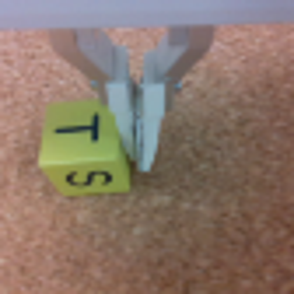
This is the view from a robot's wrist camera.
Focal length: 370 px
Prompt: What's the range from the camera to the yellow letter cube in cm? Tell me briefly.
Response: That's 23.6cm.

